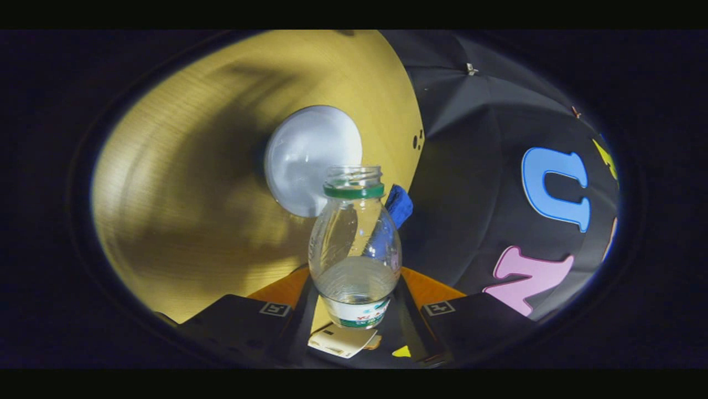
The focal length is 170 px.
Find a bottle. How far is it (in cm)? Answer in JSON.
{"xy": [355, 241], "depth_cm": 9.7}
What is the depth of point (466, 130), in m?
0.408
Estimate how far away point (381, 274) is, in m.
0.103
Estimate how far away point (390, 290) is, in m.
0.109
